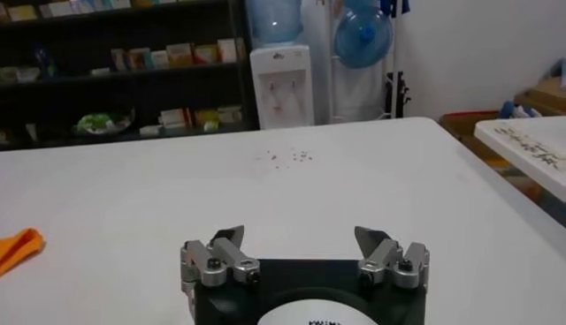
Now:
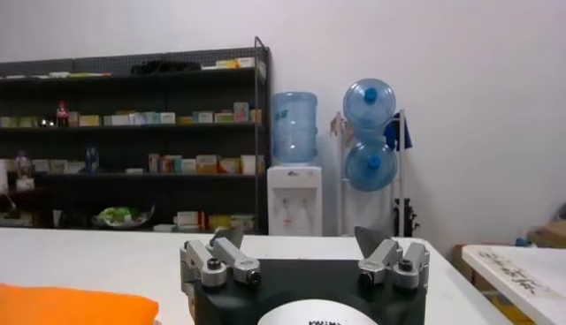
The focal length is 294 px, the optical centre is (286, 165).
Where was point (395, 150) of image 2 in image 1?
[390, 17]
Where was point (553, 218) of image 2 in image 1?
[543, 77]
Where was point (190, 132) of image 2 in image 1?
[152, 17]
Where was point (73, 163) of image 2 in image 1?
[26, 70]
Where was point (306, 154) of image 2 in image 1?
[290, 32]
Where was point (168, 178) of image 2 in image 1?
[140, 76]
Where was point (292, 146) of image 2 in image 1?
[274, 23]
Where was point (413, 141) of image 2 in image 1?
[410, 5]
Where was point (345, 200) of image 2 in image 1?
[335, 80]
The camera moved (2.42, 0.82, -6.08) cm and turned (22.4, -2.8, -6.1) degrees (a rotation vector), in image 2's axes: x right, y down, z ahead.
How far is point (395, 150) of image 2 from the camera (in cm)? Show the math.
In image 1: (390, 17)
Lens distortion: small
With the camera's turn undone = (390, 17) rotated by (-22.4, 2.8, 6.1) degrees = (403, 152)
Parallax in x = 403 − 395 = 8 px, too small to triangulate
Estimated depth ≈ 153.5 cm
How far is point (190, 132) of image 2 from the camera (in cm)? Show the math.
In image 1: (152, 17)
Lens distortion: small
With the camera's turn undone = (152, 17) rotated by (-22.4, 2.8, 6.1) degrees = (191, 133)
Parallax in x = 191 − 190 = 1 px, too small to triangulate
Estimated depth ≈ 199.7 cm
